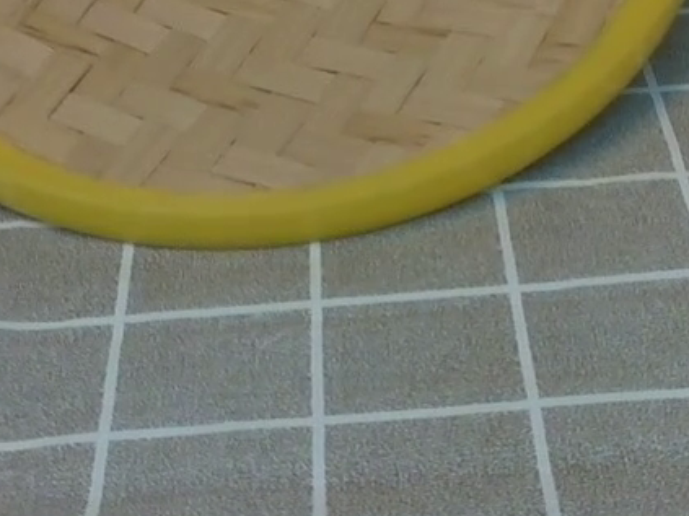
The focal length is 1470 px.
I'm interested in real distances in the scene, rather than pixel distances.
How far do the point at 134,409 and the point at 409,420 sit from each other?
6.2 centimetres

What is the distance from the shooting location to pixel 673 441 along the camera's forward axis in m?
0.31

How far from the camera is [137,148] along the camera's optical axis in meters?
0.39

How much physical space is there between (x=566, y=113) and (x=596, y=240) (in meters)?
0.04

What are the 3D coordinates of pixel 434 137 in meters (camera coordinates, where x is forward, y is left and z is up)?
(0.382, -0.023, 0.031)

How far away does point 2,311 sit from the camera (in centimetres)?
35.7

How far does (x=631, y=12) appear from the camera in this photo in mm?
393

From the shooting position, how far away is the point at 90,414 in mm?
327

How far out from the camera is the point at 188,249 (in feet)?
1.21

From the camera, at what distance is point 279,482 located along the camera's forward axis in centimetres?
30.8

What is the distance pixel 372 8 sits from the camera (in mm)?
426

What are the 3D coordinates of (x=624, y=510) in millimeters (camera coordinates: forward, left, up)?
(294, -56, -51)

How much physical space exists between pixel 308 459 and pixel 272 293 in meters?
0.06

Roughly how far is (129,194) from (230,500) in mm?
100

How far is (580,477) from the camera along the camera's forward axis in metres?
0.30

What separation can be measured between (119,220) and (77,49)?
7.3 centimetres

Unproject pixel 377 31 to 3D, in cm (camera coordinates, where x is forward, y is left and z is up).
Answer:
(41.9, -0.9, 6.4)
